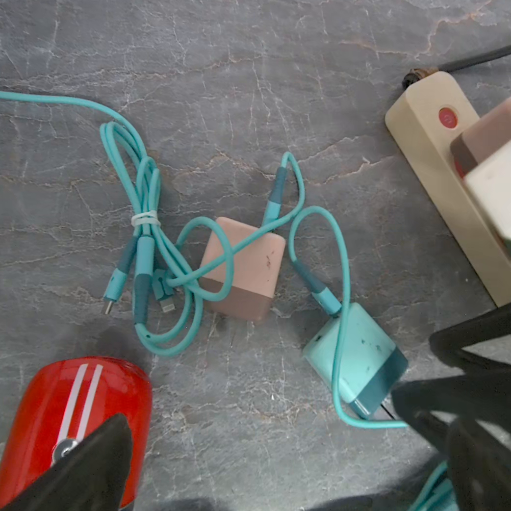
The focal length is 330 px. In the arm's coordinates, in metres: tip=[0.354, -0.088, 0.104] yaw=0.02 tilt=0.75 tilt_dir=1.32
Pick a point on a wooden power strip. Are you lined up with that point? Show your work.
Wooden power strip: pixel (429, 116)
Where the gripper would land if it went straight down: (250, 377)
Offset right in the picture ≈ 0.114 m
Offset up in the picture ≈ 0.155 m
Picture right, in the arm's axes = (cos(yaw), sin(yaw)) = (cos(0.02), sin(0.02)) = (1.000, 0.020)
Picture up, in the arm's axes = (-sin(yaw), cos(yaw)) = (-0.020, 1.000)
Move = offset right × picture right + offset up × picture up = 0.114 × (1.000, 0.020) + 0.155 × (-0.020, 1.000) = (0.111, 0.157) m
New position = tip + move = (0.354, -0.088) + (0.111, 0.157) = (0.465, 0.069) m
Length of the move = √(0.111² + 0.157²) = 0.192 m
Lined up (within 0.02 m)? 0.192 ≥ 0.02, so no
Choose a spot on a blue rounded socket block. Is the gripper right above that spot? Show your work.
Blue rounded socket block: pixel (374, 363)
Where the gripper would land if it went straight down: (250, 377)
Offset right in the picture ≈ 0.064 m
Offset up in the picture ≈ 0.008 m
Picture right, in the arm's axes = (cos(yaw), sin(yaw)) = (cos(0.02), sin(0.02)) = (1.000, 0.020)
Picture up, in the arm's axes = (-sin(yaw), cos(yaw)) = (-0.020, 1.000)
Move = offset right × picture right + offset up × picture up = 0.064 × (1.000, 0.020) + 0.008 × (-0.020, 1.000) = (0.064, 0.009) m
New position = tip + move = (0.354, -0.088) + (0.064, 0.009) = (0.418, -0.079) m
Length of the move = √(0.064² + 0.009²) = 0.065 m
Lined up (within 0.02 m)? 0.065 ≥ 0.02, so no
